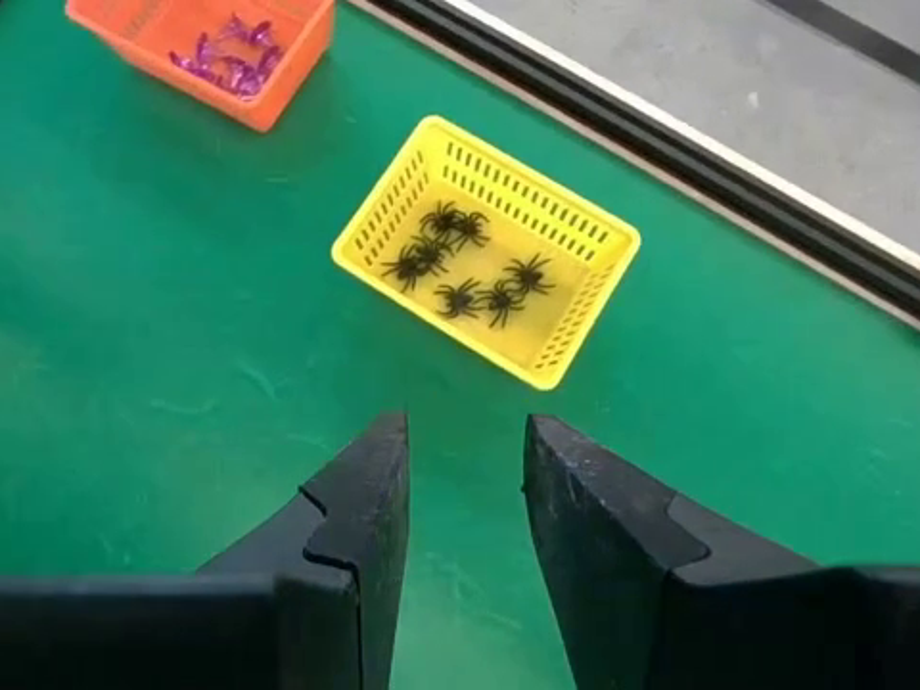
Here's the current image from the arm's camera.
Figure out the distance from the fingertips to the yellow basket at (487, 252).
~326 mm.
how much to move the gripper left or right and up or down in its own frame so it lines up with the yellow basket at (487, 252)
Right by 32 mm and down by 36 mm.
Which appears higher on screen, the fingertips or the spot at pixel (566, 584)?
The fingertips.
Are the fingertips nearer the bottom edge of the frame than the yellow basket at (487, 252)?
Yes.
